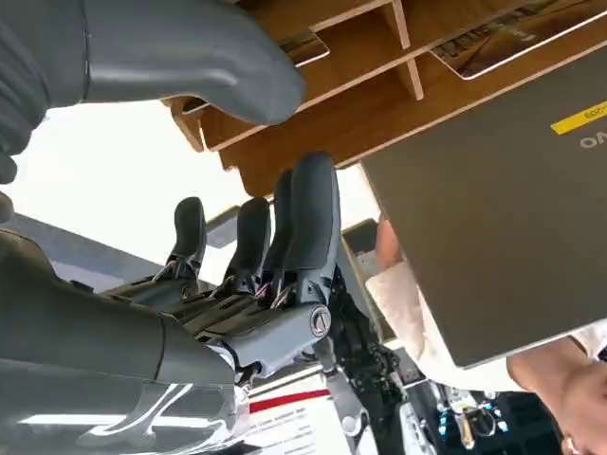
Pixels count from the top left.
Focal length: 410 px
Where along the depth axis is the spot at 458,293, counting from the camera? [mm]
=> 279 millimeters.
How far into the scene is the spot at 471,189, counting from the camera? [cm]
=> I'd estimate 31.5 centimeters.
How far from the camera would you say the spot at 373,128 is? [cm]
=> Approximately 19.7 centimeters.
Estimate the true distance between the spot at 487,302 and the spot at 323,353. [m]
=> Looks like 1.735 meters.
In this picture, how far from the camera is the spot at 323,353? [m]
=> Roughly 1.917 meters from the viewpoint.
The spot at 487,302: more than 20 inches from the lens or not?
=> no
